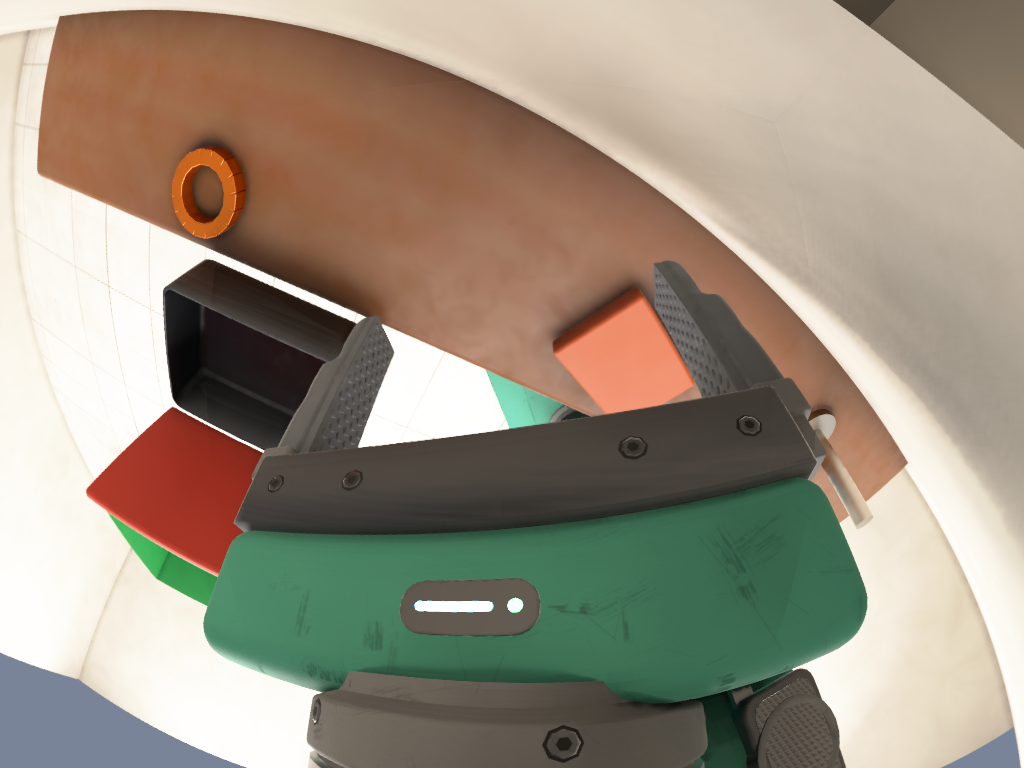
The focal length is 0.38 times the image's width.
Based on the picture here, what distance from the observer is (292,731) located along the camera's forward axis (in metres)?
2.44

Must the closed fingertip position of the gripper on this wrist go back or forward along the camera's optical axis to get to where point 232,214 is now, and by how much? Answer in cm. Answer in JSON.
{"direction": "forward", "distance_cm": 3.8}

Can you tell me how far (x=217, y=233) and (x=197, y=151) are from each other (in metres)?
0.06

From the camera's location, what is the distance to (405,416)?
1367 millimetres

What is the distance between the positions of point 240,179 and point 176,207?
0.06 m

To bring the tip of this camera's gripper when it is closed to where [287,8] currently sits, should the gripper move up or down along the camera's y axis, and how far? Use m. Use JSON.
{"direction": "up", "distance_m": 0.096}

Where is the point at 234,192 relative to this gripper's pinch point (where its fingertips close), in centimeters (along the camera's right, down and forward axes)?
(-17.5, -9.0, 2.9)

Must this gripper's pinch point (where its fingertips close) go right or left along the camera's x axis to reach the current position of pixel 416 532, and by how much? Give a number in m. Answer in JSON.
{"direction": "left", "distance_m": 0.016}

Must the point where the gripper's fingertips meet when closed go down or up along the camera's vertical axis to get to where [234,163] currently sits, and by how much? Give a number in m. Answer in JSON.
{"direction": "up", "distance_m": 0.109}

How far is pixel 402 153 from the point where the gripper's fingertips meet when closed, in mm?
123

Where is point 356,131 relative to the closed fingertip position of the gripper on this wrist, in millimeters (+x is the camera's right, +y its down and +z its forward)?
(-89, -113, 26)

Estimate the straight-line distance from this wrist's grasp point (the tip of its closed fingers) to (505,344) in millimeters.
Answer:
115

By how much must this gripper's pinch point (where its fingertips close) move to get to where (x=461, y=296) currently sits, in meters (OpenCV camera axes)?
(-0.033, -0.026, 0.093)

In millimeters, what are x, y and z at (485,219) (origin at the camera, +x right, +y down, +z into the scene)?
(-15, -96, 212)

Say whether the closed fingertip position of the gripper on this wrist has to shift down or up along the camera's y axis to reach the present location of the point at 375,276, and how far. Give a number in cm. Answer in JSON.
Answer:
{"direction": "up", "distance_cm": 3.9}

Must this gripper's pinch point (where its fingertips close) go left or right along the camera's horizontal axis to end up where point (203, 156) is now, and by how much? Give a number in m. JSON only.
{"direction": "left", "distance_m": 0.196}

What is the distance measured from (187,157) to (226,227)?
60mm

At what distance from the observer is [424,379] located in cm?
126.3

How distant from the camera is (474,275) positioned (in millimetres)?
234

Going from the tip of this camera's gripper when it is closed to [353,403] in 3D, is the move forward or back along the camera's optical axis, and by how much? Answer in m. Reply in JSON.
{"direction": "back", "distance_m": 0.026}
